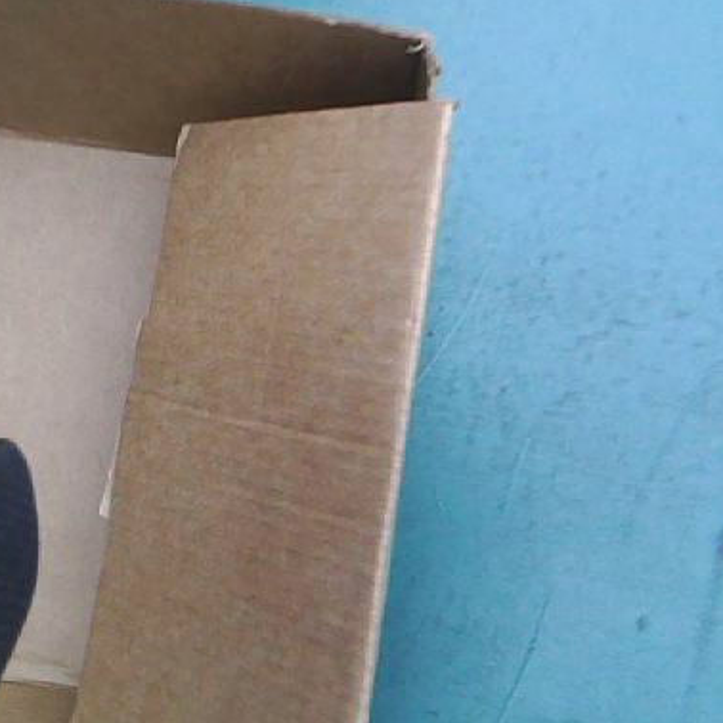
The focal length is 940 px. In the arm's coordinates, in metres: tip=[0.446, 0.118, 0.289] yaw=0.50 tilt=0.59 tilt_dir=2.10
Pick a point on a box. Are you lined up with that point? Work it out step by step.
Box: pixel (6, 50)
Spot straight below the gripper: (382, 492)
Offset right in the image ≈ -0.111 m
Offset up in the image ≈ 0.121 m
Image right, in the arm's axes = (cos(yaw), sin(yaw)) = (cos(0.50), sin(0.50)) = (0.878, 0.479)
Image up, in the arm's axes = (-sin(yaw), cos(yaw)) = (-0.479, 0.878)
Move = offset right · image right + offset up · image up = -0.111 · (0.878, 0.479) + 0.121 · (-0.479, 0.878) = (-0.155, 0.053) m
Target = tip + move = (0.446, 0.118) + (-0.155, 0.053) = (0.291, 0.171) m
Distance to move = √((-0.155)² + 0.053²) = 0.164 m
Lined up (within 0.02 m)? 0.164 ≥ 0.02, so no
